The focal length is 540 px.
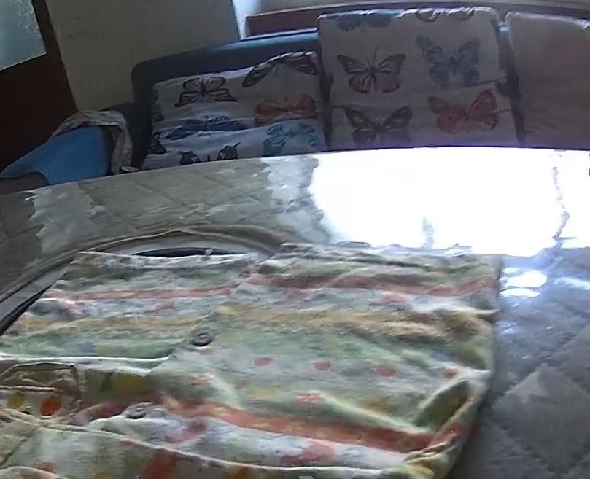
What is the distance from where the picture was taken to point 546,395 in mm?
241

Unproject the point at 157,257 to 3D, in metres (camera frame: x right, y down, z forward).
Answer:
(-0.111, 0.013, 0.433)

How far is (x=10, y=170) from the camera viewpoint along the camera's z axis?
58.70 inches

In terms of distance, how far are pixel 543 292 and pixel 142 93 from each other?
190.8cm

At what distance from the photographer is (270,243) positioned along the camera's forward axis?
430 mm

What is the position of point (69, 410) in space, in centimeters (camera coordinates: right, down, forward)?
(-12.5, 9.3, 27.1)

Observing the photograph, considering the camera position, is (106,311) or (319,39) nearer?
(106,311)

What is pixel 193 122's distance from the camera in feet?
5.984

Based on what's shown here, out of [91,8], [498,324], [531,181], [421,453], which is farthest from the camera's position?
[91,8]

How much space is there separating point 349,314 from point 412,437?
0.106 meters

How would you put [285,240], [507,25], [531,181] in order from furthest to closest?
[507,25] → [531,181] → [285,240]

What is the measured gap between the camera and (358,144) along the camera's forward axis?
1.757 metres

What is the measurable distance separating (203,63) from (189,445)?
1.885m

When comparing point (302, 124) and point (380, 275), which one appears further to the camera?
point (302, 124)

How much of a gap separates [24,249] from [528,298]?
18.22 inches

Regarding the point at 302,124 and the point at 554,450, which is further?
the point at 302,124

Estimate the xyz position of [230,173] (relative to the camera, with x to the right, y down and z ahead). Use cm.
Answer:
(-7.0, -7.5, 60.6)

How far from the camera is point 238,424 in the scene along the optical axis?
24.4 centimetres

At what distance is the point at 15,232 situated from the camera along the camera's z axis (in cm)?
56.3

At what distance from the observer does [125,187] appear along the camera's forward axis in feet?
2.068

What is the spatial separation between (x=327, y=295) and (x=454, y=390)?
0.125 metres

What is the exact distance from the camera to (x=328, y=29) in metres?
1.755

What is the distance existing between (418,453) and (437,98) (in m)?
1.629
